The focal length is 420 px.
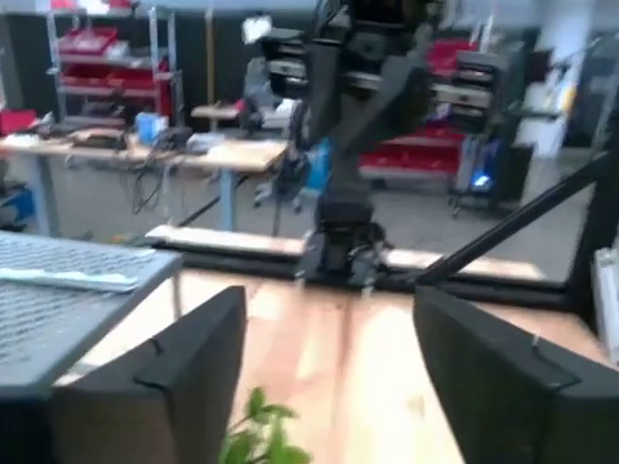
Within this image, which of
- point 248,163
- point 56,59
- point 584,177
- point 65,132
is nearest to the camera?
point 584,177

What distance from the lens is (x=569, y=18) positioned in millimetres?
3576

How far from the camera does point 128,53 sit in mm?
4319

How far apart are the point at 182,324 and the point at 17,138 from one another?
2652 millimetres

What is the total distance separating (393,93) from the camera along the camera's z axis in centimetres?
27.8

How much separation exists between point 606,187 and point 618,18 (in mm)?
4052

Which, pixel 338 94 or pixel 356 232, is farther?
pixel 356 232

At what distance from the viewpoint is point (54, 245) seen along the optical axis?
1.268ft

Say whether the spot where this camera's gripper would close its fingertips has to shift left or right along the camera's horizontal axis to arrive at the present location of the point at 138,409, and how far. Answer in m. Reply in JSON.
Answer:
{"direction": "left", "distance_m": 0.027}

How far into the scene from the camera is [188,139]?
90.17 inches

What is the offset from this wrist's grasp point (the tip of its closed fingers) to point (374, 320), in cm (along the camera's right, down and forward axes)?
(8.4, 10.3, 47.5)

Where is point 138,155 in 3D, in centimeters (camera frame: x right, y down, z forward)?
(-82.7, -37.1, 199.1)

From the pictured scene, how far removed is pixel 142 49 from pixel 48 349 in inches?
188.66

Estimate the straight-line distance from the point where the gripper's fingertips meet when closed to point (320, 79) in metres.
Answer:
0.219

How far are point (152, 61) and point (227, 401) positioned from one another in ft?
15.975

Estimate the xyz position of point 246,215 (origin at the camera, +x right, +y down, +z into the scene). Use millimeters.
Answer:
(-456, -117, 3026)

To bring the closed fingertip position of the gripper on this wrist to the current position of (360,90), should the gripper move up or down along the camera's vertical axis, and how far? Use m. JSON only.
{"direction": "up", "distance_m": 0.118}

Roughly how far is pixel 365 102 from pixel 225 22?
14.572 ft

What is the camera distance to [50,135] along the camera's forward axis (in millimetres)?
2287

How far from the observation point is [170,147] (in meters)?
2.104

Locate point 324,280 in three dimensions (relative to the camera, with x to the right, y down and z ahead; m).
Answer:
(0.023, 0.076, 0.659)

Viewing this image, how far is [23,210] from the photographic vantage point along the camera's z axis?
287.3cm

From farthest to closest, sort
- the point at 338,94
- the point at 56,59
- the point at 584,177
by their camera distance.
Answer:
the point at 56,59
the point at 584,177
the point at 338,94

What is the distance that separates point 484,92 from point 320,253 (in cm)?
44.5

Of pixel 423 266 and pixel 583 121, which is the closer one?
pixel 423 266

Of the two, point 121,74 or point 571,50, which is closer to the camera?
point 571,50

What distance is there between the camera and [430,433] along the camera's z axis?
398 mm
